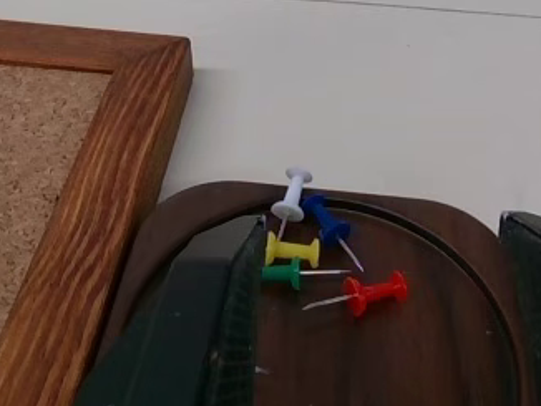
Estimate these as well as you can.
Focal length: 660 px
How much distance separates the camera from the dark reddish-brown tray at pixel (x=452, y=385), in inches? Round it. 6 in.
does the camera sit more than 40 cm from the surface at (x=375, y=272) No.
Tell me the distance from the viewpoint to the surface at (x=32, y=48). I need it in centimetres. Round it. 21 cm.
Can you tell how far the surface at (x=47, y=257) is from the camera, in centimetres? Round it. 16 cm.
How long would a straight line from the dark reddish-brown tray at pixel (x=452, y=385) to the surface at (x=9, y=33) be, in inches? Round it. 7 in.
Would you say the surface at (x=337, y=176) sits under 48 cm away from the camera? Yes.
